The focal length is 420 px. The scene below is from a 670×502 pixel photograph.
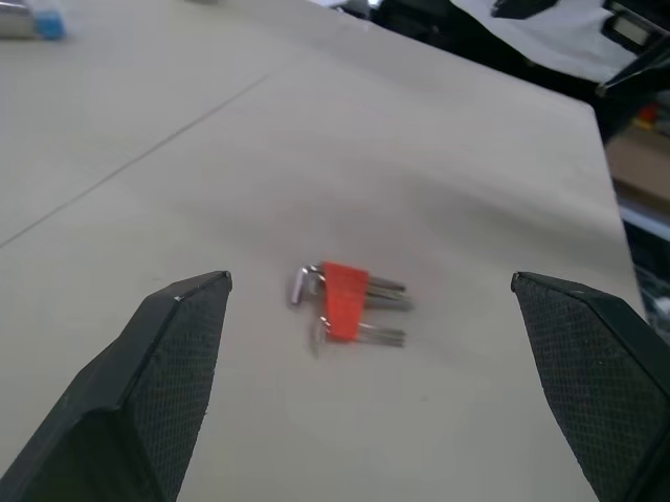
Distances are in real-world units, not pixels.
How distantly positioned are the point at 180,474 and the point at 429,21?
34.25 inches

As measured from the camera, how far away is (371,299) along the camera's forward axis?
0.793 ft

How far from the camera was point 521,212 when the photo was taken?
14.25 inches

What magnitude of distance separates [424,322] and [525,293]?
144 millimetres

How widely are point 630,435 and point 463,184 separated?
32.8 centimetres

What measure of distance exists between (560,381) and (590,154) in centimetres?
53.4

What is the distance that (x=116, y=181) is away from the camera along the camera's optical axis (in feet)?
0.889

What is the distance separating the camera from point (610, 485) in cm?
6.7

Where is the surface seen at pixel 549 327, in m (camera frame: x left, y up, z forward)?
(-0.045, -0.016, 0.086)

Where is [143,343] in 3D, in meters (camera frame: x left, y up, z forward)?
(0.030, -0.014, 0.064)

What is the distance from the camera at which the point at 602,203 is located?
41.8 cm

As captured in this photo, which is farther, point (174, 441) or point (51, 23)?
point (51, 23)

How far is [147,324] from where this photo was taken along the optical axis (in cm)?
6.9

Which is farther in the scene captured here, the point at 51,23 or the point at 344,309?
the point at 51,23

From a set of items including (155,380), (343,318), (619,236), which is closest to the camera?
(155,380)

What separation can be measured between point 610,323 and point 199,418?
7.7 centimetres

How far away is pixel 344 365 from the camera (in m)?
0.208

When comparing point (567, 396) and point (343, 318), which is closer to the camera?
point (567, 396)

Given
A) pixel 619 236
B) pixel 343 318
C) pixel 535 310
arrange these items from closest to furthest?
pixel 535 310 → pixel 343 318 → pixel 619 236

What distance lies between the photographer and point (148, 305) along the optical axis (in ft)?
0.242

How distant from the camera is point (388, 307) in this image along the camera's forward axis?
24.0 centimetres

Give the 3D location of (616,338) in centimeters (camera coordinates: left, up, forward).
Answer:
(-4.6, -1.4, 6.7)

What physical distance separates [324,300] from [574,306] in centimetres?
16.5
